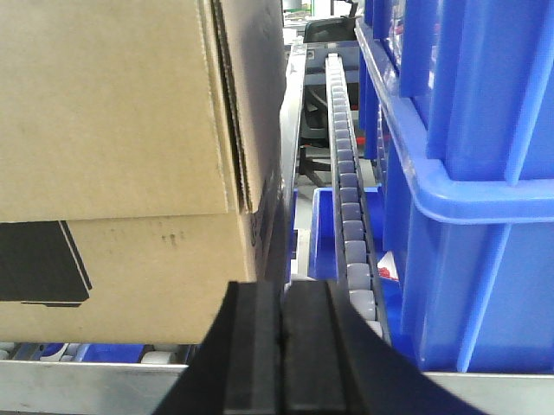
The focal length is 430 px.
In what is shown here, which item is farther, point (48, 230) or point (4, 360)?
point (4, 360)

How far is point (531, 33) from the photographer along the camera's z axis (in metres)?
0.194

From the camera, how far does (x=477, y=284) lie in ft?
0.868

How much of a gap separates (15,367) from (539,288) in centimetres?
38.5

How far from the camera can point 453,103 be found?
23.0 cm

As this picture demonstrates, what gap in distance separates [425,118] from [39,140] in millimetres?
237

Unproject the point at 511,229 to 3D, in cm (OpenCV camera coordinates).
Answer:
(13.1, 2.1, 23.8)

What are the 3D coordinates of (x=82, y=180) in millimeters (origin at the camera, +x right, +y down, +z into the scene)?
(-110, -7, 243)

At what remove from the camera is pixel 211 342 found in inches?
3.21

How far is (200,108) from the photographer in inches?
8.57

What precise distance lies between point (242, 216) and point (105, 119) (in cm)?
9.8

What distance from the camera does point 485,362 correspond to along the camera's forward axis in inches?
11.88

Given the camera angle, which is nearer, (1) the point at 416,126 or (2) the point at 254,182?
(2) the point at 254,182

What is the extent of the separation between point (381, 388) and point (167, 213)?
0.673ft

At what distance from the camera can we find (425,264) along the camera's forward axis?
0.285 metres

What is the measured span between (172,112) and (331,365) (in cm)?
17.0

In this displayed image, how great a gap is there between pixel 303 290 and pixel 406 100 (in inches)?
10.31

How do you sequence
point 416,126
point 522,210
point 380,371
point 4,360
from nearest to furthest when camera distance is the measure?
point 380,371 < point 522,210 < point 416,126 < point 4,360

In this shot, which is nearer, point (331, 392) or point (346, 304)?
point (331, 392)

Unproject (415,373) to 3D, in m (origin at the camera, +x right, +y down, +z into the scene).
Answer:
(0.023, 0.030, 0.071)

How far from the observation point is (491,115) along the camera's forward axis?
21.4 cm

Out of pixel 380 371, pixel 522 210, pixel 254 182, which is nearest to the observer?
pixel 380 371

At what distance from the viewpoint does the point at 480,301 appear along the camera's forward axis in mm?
267
